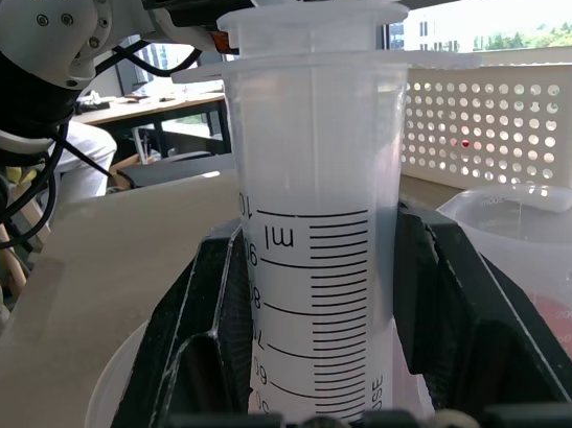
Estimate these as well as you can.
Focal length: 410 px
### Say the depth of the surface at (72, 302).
33.3 cm

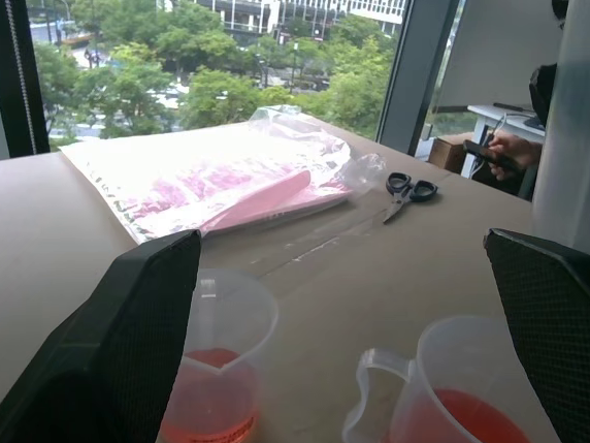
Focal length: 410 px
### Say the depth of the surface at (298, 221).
48.7 cm

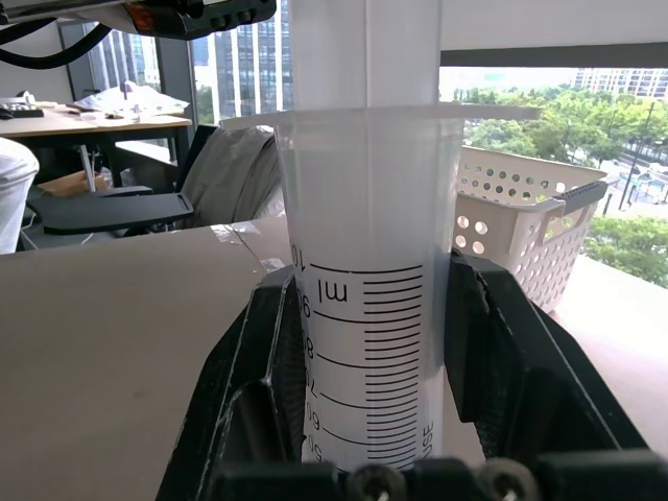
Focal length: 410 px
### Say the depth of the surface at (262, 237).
53.8 cm

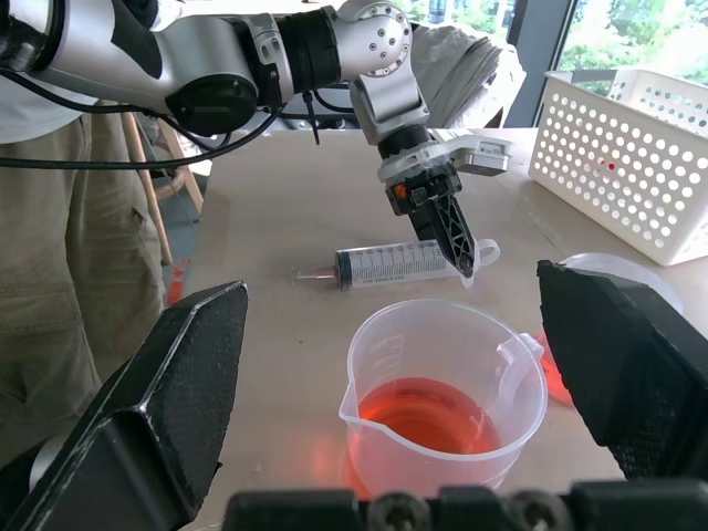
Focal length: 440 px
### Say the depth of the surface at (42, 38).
23.4 cm

